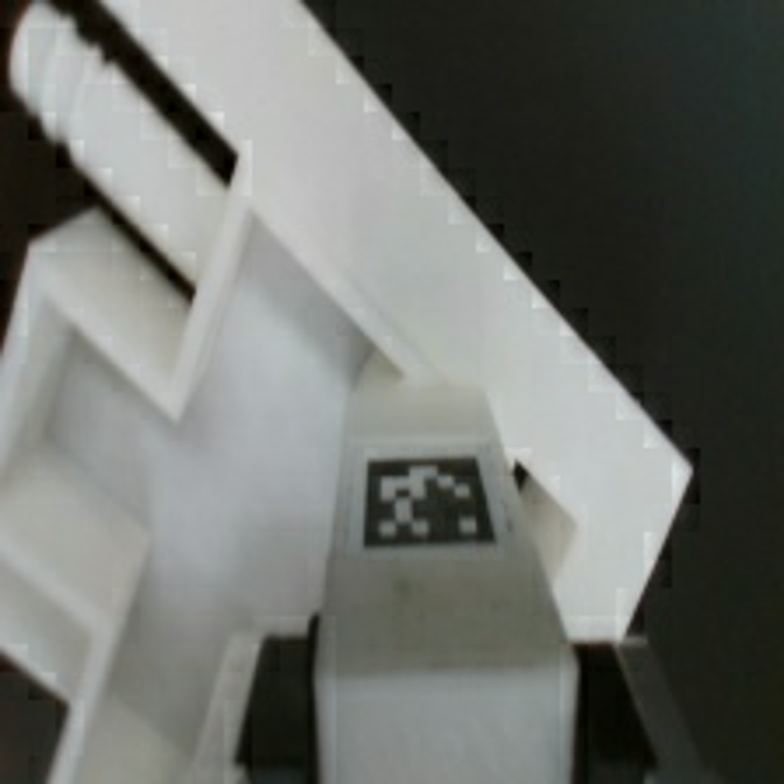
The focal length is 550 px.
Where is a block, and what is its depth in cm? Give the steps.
Location: (428, 554)
Endpoints: (330, 579), (544, 579)
Size in the image = 544 - 330 = 214 px
True size ~ 2.8 cm
Depth = focal length * true size / size in the image = 550 * 2.8 / 214 = 7.2 cm
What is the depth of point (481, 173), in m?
0.14
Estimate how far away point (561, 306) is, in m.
0.15
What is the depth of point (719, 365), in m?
0.16
